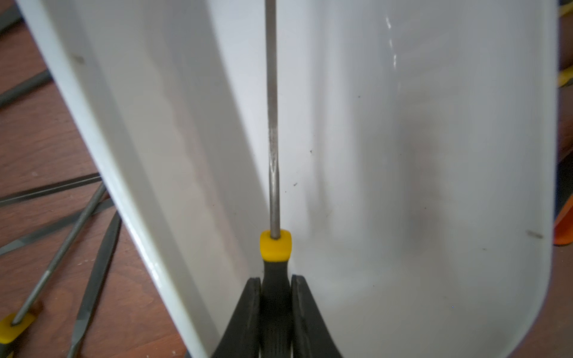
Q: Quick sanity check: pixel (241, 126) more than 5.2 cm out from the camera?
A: Yes.
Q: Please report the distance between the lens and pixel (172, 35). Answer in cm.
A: About 10.6 cm from the camera.
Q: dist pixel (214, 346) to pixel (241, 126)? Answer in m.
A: It comes to 0.108 m.
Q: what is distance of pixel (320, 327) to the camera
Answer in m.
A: Maybe 0.064 m.
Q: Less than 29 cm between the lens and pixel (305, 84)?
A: Yes.
